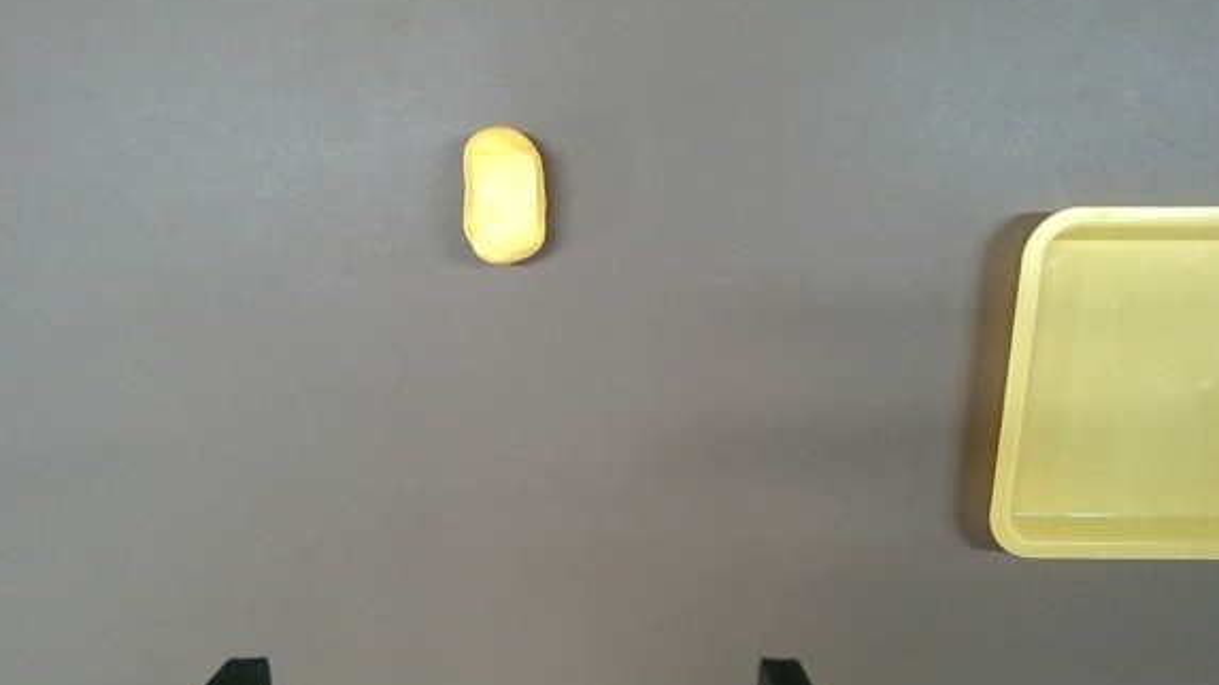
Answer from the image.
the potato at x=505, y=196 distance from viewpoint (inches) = 21.5
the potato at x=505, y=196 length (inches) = 3.6
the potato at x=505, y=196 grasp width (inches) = 2.3
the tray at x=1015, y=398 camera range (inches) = 23.4
